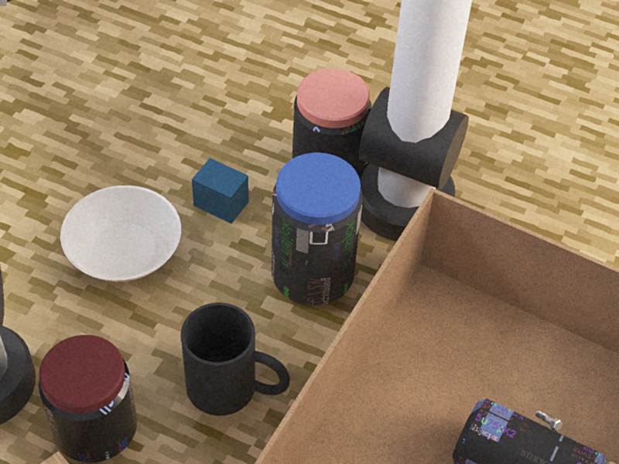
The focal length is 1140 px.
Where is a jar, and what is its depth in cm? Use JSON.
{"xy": [87, 398], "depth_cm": 96.2}
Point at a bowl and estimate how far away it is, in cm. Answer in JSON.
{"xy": [121, 233], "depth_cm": 119.7}
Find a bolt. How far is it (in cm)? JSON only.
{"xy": [552, 422], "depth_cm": 101.6}
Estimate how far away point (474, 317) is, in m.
1.148
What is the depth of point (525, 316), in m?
1.151
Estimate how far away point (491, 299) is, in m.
1.162
